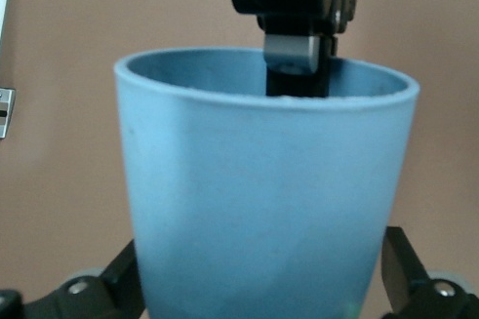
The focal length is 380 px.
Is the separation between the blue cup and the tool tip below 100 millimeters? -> Yep.
